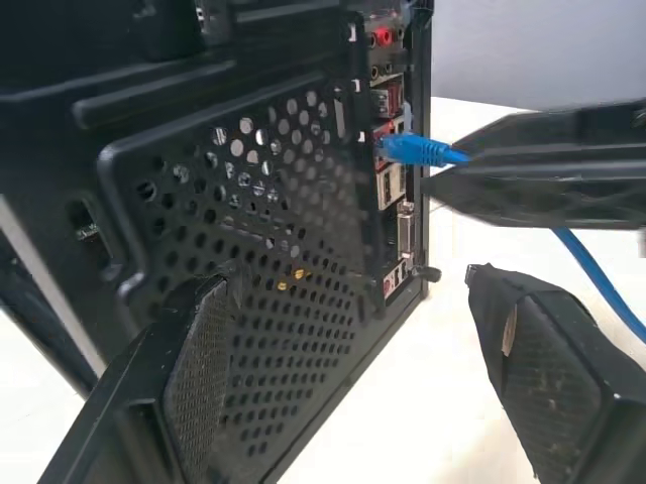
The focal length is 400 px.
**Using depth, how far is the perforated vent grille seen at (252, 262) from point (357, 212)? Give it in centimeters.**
About 6.3 centimeters

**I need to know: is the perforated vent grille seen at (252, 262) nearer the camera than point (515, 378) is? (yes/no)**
No

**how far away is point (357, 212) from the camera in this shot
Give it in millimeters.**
About 182 millimeters

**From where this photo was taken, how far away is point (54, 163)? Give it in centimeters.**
About 8.5 centimeters

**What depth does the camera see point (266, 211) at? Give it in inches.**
About 5.4 inches

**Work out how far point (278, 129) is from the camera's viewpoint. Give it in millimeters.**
About 131 millimeters

